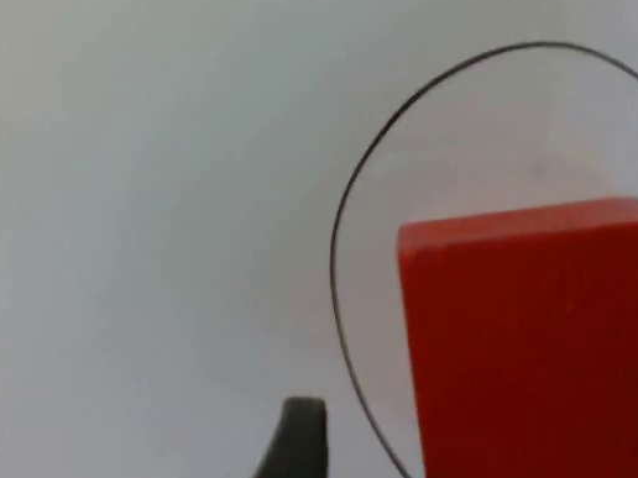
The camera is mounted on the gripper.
So is point (534,11) further from the camera than 30 centimeters, would you say?
Answer: No.
What depth does the camera see point (293,142) at? Measure in cm.
Answer: 17.4
Report the depth value at point (59,95). Measure in cm.
Answer: 18.0
From the camera, how far is point (519,40)? Measure in cm.
Answer: 16.8
Estimate the distance between the camera and point (458,173). Measure in cm.
Answer: 17.0
What distance separates point (171,455) from the camera? Measure in cm.
Answer: 18.2
What depth would a depth sensor at the camera report for point (67,379)? Measure in cm.
Answer: 18.4
